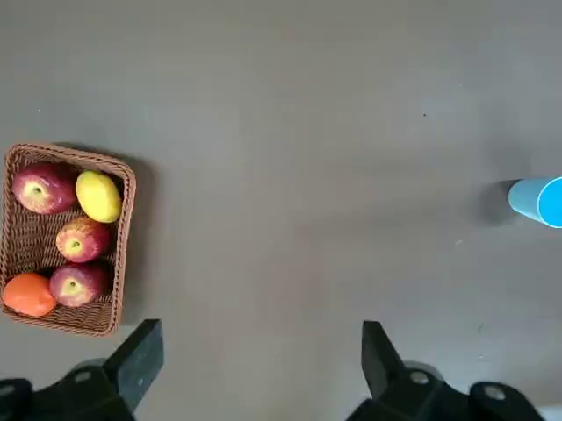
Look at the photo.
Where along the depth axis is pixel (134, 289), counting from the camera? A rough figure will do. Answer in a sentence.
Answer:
The estimated depth of pixel (134, 289) from the camera is 24 inches.
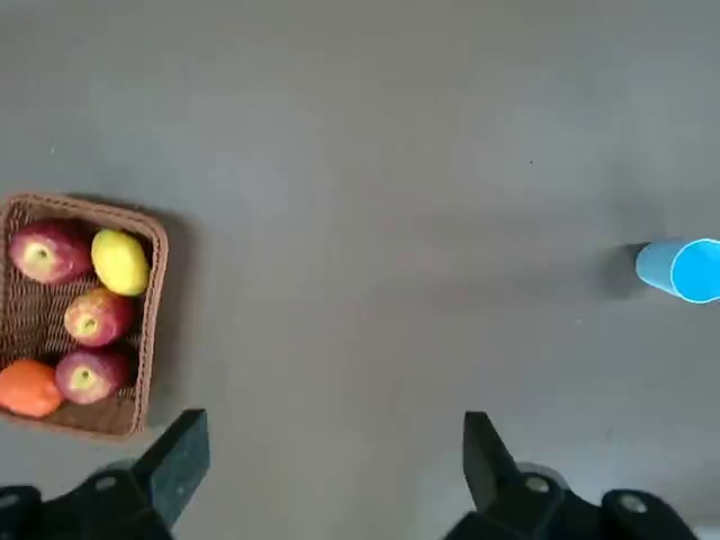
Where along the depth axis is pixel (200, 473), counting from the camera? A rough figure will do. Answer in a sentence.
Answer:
The estimated depth of pixel (200, 473) from the camera is 5 inches.
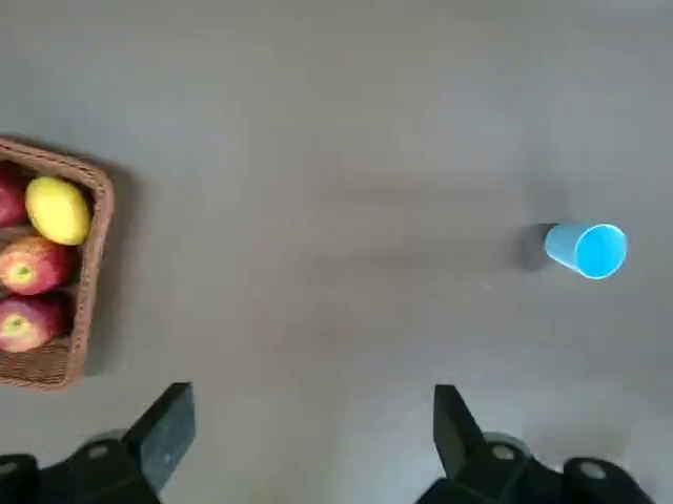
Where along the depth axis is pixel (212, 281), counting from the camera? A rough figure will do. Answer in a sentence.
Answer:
The estimated depth of pixel (212, 281) from the camera is 23 inches.
